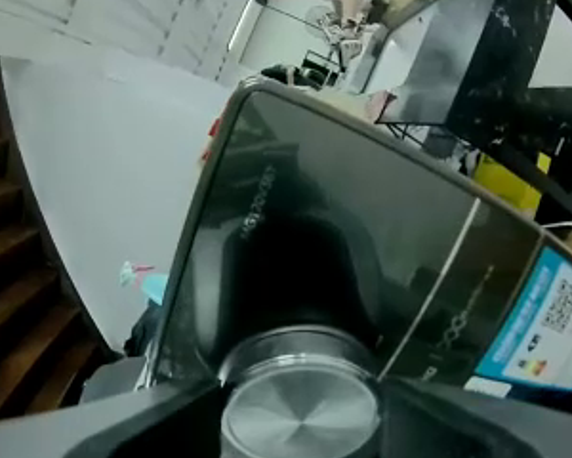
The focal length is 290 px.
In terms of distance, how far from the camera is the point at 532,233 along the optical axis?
98 millimetres

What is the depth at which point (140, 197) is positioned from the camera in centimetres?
151.4

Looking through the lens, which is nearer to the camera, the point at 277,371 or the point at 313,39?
the point at 277,371

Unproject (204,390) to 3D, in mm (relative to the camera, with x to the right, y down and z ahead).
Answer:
(-27, 52, 85)

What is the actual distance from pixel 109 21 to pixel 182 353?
3.253 metres

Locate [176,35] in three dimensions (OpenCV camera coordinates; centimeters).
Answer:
(-157.1, -274.5, 352.8)

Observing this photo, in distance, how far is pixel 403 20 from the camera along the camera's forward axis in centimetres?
91.9

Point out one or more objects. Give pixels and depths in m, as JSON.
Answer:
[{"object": "silver dial", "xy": [302, 422], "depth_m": 0.094}]

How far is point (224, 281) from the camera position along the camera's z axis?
9.9 cm

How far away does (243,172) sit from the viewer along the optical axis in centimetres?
9.1

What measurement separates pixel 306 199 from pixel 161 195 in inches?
63.36

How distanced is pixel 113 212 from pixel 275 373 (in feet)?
5.632

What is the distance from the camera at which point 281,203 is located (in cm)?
9.3

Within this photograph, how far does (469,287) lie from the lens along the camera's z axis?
10.2 cm

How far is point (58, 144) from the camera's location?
1354mm

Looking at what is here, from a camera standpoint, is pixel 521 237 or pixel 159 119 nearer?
pixel 521 237

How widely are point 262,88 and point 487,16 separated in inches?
23.27

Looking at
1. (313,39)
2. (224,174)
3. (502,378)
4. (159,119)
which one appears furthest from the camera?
(313,39)
